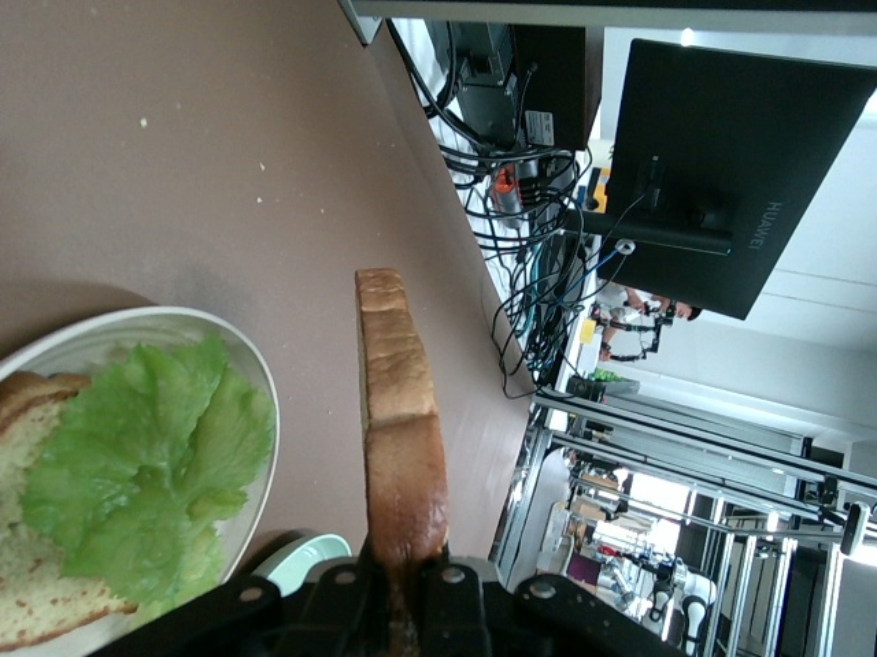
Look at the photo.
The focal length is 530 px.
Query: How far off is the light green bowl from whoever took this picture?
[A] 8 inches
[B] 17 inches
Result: B
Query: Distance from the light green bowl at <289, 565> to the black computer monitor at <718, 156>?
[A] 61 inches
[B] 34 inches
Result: B
